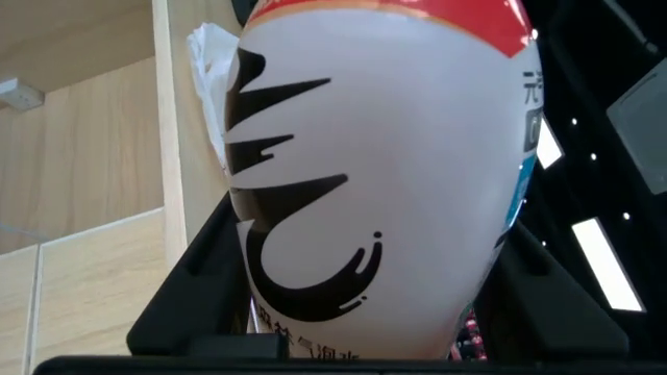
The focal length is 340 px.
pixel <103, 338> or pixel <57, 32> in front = pixel <103, 338>
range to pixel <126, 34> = 0.951m
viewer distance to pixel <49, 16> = 0.859m
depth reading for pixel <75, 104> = 1.070m
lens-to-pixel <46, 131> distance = 1.049m
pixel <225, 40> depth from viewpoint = 0.423m
